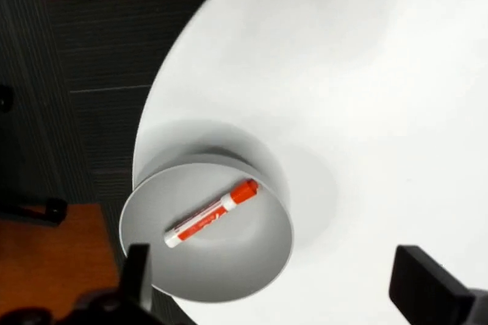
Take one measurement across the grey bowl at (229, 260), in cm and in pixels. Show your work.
Physical size: about 16.2 cm
Edge pixels: (155, 173), (260, 288)
Size in the image = sqrt((260 - 155)^2 + (288 - 173)^2) = 156 px
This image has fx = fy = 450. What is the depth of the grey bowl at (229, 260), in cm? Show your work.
Depth = focal length * physical size / size in the image = 450 * 16.2 / 156 = 46.7 cm
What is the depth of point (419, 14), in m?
0.371
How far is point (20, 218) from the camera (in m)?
1.290
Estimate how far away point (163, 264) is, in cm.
48.7
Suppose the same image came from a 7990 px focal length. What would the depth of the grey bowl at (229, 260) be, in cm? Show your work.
Depth = focal length * physical size / size in the image = 7990 * 16.2 / 156 = 829.7 cm
